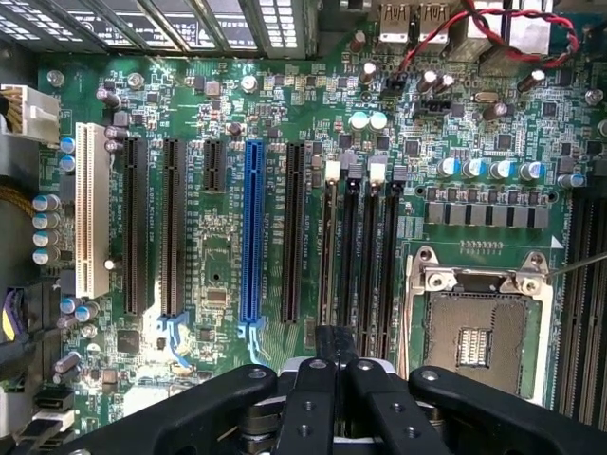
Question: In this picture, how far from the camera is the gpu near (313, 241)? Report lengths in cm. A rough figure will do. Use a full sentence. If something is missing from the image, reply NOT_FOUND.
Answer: NOT_FOUND

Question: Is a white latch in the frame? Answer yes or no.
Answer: yes

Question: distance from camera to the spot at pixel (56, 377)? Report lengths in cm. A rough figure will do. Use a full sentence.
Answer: From where the picture was taken, the spot at pixel (56, 377) is about 19 cm away.

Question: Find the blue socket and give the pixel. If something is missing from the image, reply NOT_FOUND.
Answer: (252, 227)

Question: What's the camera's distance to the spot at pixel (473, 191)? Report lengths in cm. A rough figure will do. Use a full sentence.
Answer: From the viewpoint of this photo, the spot at pixel (473, 191) is 19 cm away.

